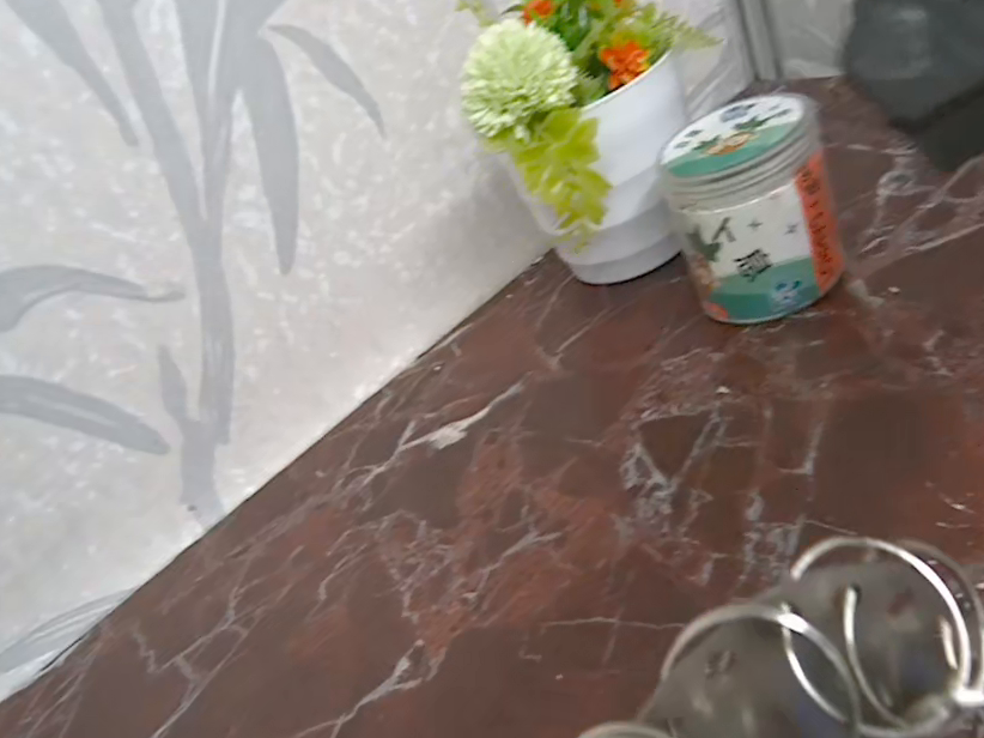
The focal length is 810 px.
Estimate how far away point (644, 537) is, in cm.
35.9
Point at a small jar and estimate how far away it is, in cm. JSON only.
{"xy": [745, 188], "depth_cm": 39.9}
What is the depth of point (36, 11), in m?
0.45
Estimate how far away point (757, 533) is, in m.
0.34
